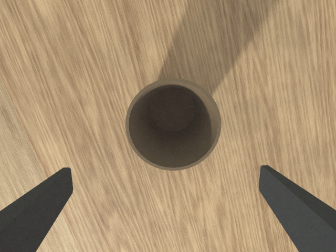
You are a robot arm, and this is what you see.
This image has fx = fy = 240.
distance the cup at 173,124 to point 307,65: 6.5 inches
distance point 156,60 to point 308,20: 6.7 inches
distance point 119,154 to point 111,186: 1.8 inches
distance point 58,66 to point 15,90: 2.4 inches
